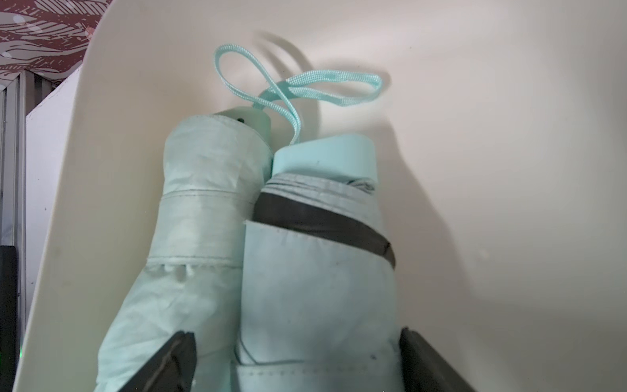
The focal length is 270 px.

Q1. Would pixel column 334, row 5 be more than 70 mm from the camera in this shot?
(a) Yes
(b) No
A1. (a) Yes

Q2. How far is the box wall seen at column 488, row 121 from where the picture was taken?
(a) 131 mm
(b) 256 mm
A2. (a) 131 mm

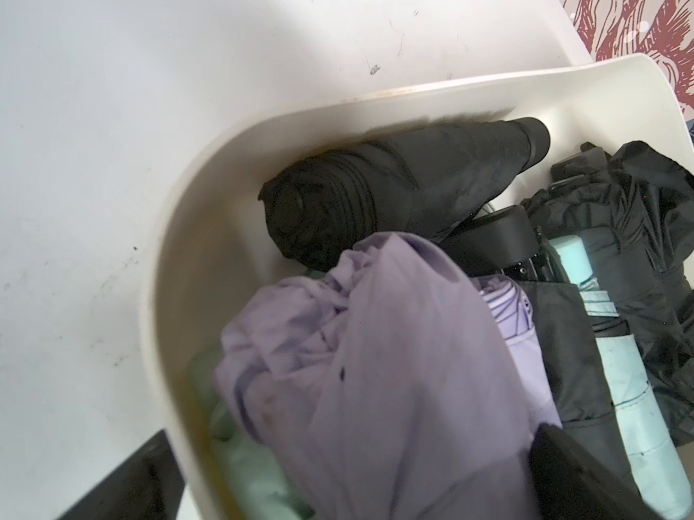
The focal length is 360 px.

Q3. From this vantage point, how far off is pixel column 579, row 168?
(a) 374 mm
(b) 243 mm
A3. (b) 243 mm

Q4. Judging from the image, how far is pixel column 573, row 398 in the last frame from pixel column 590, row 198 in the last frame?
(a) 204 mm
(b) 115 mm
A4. (b) 115 mm

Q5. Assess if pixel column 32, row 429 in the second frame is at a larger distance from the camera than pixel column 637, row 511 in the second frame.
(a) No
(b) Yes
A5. (b) Yes

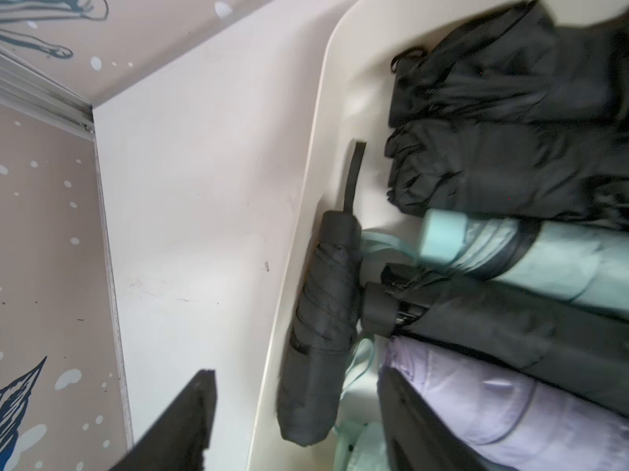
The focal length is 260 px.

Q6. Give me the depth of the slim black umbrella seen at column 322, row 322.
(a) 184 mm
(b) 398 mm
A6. (a) 184 mm

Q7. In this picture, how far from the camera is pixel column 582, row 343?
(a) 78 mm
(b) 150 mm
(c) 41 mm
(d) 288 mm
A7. (b) 150 mm

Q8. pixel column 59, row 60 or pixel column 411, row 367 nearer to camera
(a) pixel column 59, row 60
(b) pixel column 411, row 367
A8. (b) pixel column 411, row 367

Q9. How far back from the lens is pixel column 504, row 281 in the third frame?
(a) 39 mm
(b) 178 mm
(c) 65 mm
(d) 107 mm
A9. (b) 178 mm

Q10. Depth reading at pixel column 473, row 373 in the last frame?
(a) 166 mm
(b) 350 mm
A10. (a) 166 mm

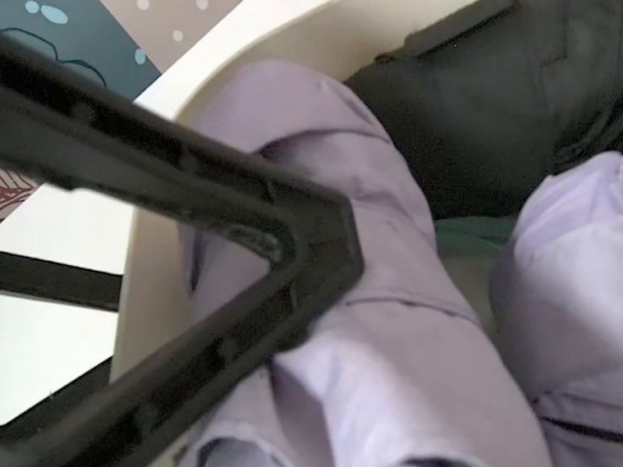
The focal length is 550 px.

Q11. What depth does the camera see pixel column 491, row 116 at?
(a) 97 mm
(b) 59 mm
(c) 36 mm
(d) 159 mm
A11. (d) 159 mm

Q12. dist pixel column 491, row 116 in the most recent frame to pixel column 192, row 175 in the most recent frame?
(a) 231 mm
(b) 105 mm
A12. (b) 105 mm

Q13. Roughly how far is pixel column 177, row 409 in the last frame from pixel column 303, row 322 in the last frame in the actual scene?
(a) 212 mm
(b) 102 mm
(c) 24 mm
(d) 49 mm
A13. (c) 24 mm

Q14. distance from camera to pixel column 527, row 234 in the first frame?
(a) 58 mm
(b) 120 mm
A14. (b) 120 mm

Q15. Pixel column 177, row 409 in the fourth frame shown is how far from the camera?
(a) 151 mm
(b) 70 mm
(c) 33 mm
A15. (b) 70 mm

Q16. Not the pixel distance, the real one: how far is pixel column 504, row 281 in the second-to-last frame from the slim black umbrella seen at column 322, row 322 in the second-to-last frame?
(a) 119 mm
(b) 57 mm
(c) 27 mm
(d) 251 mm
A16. (a) 119 mm

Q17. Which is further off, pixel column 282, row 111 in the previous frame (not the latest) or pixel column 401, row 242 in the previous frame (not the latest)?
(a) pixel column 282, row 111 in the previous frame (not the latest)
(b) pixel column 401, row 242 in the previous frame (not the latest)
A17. (a) pixel column 282, row 111 in the previous frame (not the latest)

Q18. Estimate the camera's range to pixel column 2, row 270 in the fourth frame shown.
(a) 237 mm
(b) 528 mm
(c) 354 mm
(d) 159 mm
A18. (d) 159 mm

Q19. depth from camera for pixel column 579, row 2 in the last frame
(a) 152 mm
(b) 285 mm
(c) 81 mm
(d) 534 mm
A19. (a) 152 mm

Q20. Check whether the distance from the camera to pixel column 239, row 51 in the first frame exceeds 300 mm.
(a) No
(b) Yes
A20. (a) No

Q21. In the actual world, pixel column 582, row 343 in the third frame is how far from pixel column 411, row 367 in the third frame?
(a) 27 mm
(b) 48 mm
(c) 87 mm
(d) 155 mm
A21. (c) 87 mm

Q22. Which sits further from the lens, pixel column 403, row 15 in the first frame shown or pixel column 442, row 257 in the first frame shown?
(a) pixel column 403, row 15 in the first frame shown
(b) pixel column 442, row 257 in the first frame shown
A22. (a) pixel column 403, row 15 in the first frame shown

